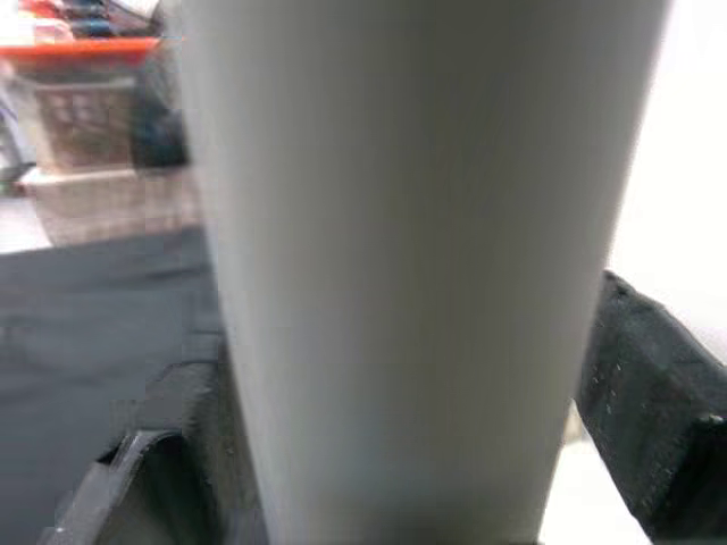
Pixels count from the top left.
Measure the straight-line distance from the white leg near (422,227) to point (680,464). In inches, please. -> Roughly 2 inches in a straight line.
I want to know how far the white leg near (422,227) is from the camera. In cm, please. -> About 4 centimetres.
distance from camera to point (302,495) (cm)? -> Estimated at 6 centimetres.
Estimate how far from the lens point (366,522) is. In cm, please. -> Looks like 6 centimetres.
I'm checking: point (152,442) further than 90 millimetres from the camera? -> No
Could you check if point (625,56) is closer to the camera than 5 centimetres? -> Yes
